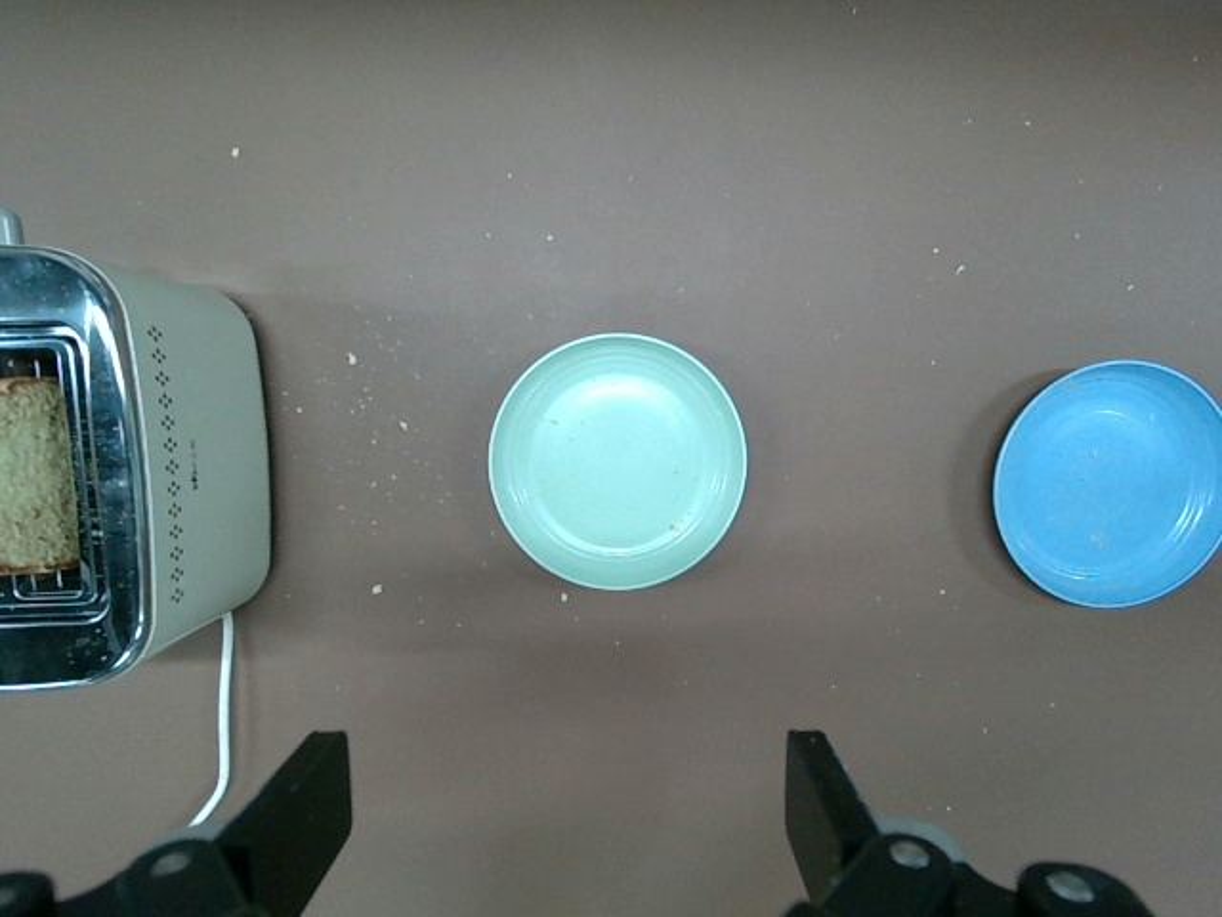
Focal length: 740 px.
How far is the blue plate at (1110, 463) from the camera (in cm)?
58.8
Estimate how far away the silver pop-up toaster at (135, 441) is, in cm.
43.4
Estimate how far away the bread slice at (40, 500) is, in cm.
40.6
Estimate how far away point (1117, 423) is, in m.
0.587
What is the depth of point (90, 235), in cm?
56.3
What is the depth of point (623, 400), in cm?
58.0
